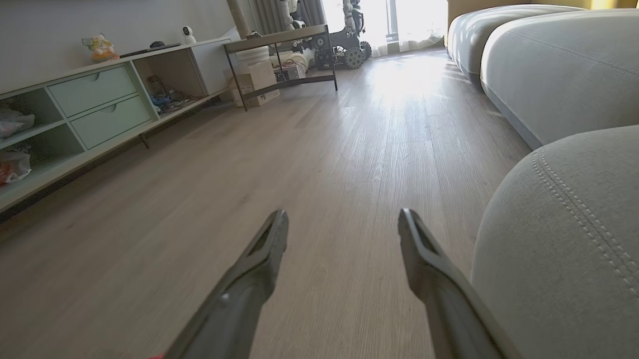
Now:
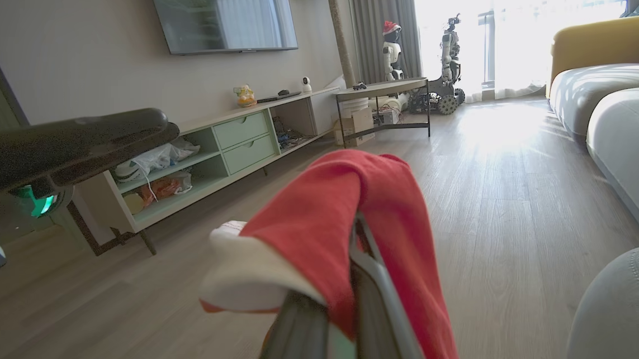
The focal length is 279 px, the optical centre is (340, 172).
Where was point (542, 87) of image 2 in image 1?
[441, 38]
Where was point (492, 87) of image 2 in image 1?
[396, 40]
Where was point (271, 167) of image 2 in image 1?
[154, 138]
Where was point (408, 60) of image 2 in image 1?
[310, 11]
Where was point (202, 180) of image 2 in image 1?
[48, 161]
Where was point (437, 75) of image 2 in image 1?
[341, 26]
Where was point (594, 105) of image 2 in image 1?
[485, 40]
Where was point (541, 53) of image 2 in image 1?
[438, 2]
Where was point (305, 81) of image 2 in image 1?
[186, 31]
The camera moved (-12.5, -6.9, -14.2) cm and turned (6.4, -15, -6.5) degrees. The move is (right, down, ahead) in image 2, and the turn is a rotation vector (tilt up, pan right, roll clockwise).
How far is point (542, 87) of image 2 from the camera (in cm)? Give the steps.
Same point in image 1: (441, 38)
Lens distortion: small
Without the rotation = (441, 38) rotated by (-6.4, 15, 6.5) degrees = (542, 76)
Parallax in y = 76 - 87 = -11 px
Pixels from centre = 76 - 172 = -96 px
Depth = (focal length * move down - pixels from centre * move ahead) / parallax = (279 * (-6.9) - (-96) * (-14.2)) / (-11) = (-1925.1 - 1363.2) / (-11) = -3288.3 / (-11) = 298.9 cm
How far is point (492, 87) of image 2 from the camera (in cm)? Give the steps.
Same point in image 1: (396, 40)
Lens distortion: small
Without the rotation = (396, 40) rotated by (-6.4, 15, 6.5) degrees = (488, 77)
Parallax in y = 77 - 87 = -10 px
Pixels from centre = 77 - 172 = -95 px
Depth = (focal length * move down - pixels from centre * move ahead) / parallax = (279 * (-6.9) - (-95) * (-14.2)) / (-10) = (-1925.1 - 1349) / (-10) = -3274.1 / (-10) = 327.4 cm
